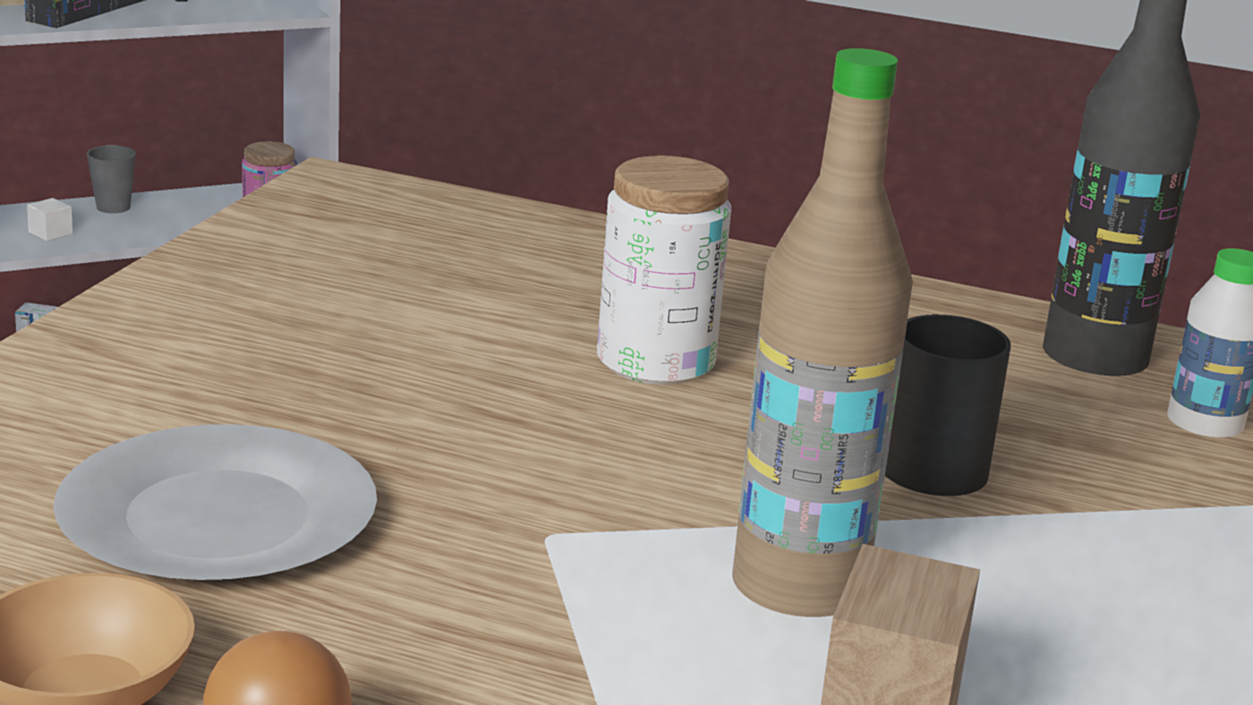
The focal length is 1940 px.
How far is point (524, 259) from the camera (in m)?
1.482
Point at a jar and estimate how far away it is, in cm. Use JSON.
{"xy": [663, 269], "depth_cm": 125.8}
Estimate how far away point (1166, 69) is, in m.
1.288
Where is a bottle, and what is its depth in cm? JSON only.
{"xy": [1217, 352], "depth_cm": 126.5}
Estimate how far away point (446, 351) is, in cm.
132.3
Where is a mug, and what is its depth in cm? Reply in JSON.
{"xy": [947, 404], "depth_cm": 116.0}
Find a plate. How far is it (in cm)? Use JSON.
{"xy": [215, 502], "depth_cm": 110.7}
